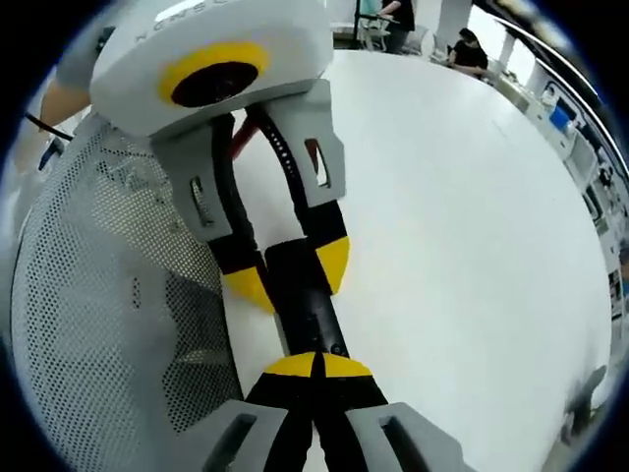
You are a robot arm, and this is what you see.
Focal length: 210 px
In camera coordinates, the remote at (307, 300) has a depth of 0.130m.
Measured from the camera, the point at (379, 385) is 0.122m away.
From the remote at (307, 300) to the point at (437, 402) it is 0.138m.
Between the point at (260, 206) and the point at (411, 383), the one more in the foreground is the point at (411, 383).
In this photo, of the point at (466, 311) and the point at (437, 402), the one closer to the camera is the point at (437, 402).
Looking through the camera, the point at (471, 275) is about 0.151m away.
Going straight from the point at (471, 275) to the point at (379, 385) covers 0.125m.
